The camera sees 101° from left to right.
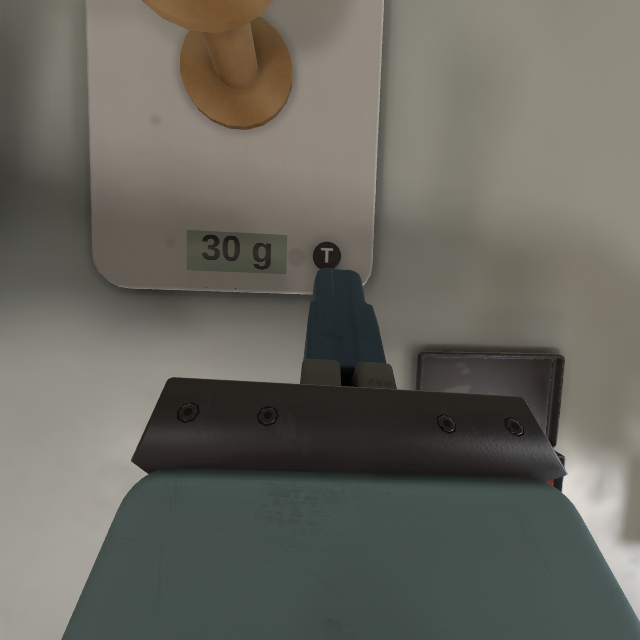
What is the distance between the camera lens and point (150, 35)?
0.15m

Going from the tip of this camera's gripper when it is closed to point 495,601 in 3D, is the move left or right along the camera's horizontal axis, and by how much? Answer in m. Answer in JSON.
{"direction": "right", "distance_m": 0.022}

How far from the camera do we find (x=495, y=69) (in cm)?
18.4

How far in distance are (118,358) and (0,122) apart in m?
0.16

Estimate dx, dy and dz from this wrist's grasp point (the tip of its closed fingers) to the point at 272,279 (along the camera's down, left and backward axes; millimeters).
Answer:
(-15, 36, -34)

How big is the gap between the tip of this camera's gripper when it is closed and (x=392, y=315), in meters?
0.08

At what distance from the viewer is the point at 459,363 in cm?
19.4

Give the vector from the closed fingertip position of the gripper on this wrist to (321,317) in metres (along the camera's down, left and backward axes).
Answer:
(0.009, 0.006, 0.037)

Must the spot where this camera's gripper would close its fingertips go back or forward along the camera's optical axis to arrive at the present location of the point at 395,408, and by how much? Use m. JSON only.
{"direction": "back", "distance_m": 0.065}

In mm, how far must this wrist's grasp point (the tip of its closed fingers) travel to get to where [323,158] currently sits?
95

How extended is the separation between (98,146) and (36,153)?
0.05m

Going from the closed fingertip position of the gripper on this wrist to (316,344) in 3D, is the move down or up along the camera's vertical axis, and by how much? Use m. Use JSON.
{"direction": "down", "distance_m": 0.018}

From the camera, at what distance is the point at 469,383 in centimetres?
19.5

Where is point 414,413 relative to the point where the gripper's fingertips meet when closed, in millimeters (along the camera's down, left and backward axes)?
(33, -17, 66)

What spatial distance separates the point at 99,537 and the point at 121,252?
7.83 inches

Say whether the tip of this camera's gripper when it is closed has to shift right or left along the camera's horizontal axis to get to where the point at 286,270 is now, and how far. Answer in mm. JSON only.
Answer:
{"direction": "left", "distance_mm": 27}

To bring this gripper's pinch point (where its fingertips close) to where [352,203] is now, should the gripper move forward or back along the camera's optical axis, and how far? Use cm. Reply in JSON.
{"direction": "forward", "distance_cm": 3.4}

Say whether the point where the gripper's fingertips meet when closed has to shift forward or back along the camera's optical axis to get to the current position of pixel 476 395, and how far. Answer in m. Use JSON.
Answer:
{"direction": "back", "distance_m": 0.060}

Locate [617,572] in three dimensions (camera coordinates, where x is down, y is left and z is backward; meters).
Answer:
(0.212, -0.249, -0.221)

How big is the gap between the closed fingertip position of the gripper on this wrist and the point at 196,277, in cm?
8.9
